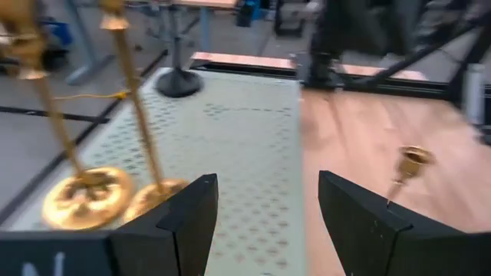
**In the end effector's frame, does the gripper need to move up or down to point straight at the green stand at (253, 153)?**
Down.

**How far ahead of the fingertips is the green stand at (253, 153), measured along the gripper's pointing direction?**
15.0 centimeters.

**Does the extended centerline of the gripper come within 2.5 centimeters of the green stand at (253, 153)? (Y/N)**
N.

